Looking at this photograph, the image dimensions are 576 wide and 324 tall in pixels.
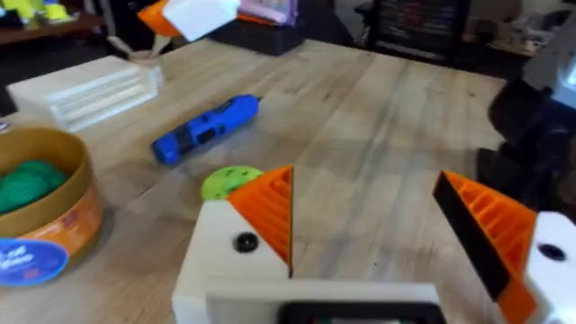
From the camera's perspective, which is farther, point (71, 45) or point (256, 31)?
point (71, 45)

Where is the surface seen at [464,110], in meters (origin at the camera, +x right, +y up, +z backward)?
(0.371, 0.114, -0.678)

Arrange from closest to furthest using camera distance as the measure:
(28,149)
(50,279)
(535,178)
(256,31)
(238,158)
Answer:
(50,279) < (28,149) < (535,178) < (238,158) < (256,31)

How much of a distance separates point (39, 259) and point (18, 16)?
4.712 feet

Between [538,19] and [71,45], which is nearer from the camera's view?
[538,19]

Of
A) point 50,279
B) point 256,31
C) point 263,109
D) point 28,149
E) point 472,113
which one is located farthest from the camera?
point 256,31

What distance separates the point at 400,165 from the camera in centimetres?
50.2

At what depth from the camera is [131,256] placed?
1.100ft

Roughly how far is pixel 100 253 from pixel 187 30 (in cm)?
24.0

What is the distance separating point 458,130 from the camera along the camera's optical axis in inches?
23.78

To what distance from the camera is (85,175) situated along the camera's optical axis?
11.62 inches

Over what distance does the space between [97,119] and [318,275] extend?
443 mm

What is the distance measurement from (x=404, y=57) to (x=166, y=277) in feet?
6.33

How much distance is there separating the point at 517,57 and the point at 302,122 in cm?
186.7

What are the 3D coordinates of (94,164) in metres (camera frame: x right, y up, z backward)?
(-0.263, 0.001, -0.451)

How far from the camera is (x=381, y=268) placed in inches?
13.70

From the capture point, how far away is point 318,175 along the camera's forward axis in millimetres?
466

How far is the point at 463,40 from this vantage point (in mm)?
1896

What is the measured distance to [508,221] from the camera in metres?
0.13

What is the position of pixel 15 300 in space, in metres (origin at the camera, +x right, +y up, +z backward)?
(-0.239, -0.120, -0.291)

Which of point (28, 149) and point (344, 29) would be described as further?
point (344, 29)

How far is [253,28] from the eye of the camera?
842 mm

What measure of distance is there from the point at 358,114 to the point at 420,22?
58.07 inches
